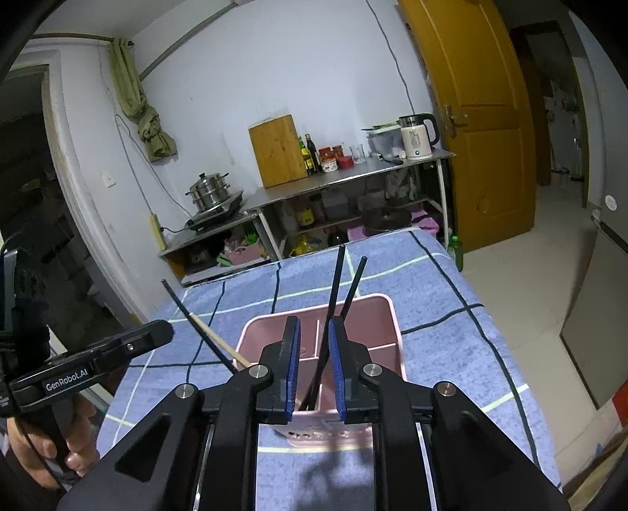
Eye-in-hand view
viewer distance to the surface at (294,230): 159.5 centimetres
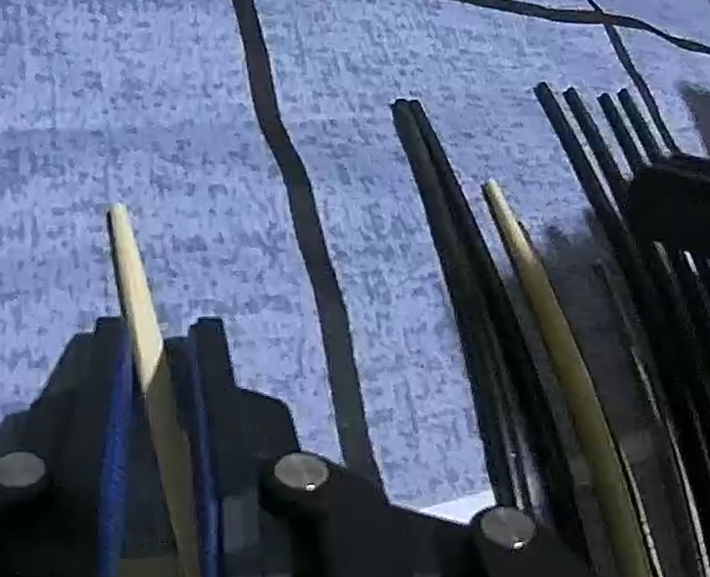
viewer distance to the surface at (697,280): 20.5 centimetres
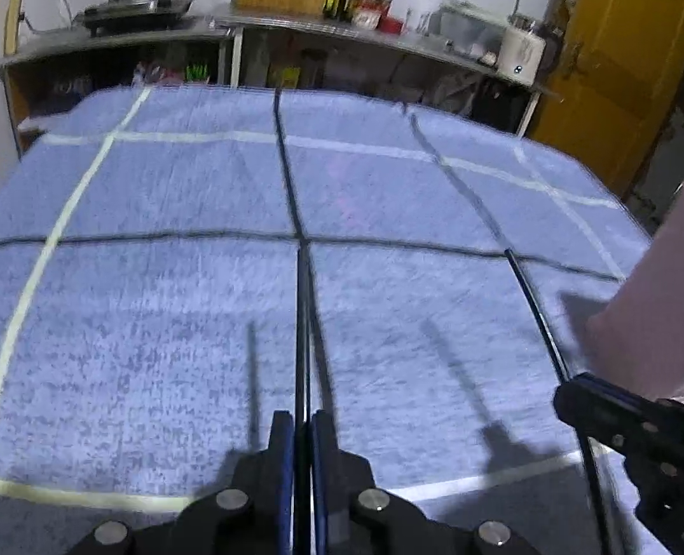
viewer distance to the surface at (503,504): 15.0 centimetres
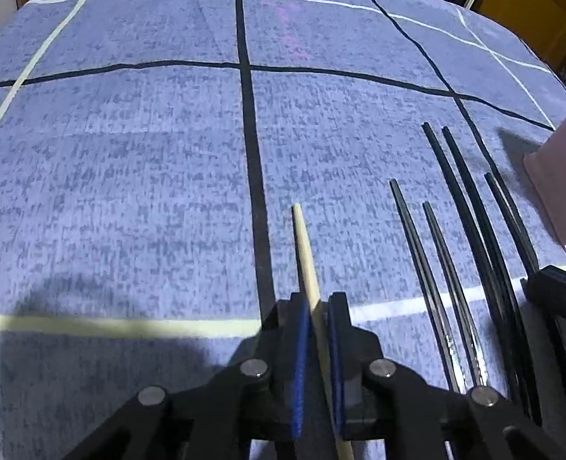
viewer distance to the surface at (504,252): 15.8 centimetres
